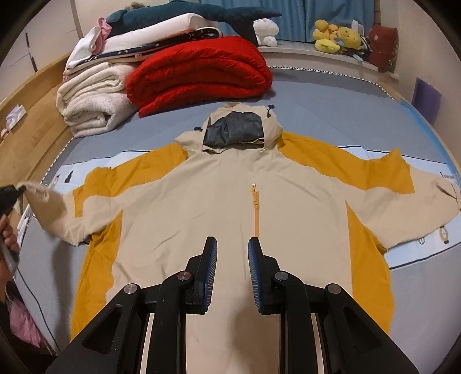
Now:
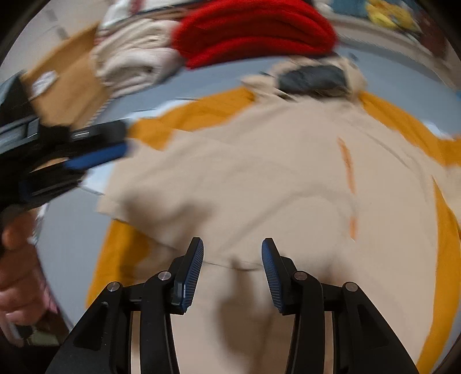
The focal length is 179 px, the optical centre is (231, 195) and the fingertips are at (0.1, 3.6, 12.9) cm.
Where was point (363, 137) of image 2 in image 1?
[273, 179]
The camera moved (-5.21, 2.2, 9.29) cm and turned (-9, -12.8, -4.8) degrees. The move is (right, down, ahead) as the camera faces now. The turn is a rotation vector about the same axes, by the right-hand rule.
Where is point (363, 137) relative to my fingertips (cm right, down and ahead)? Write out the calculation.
In image 1: (273, 179)
Lens distortion: too large to triangulate
Depth ≈ 22.1 cm
Right of the camera ≈ 21.4 cm
Down from the camera ≈ -9.4 cm
Offset = (right, down, depth) - fingertips = (21.4, -9.4, 22.1) - (0.1, 3.6, 12.9) = (21.3, -13.0, 9.2) cm
Between the fingers? no
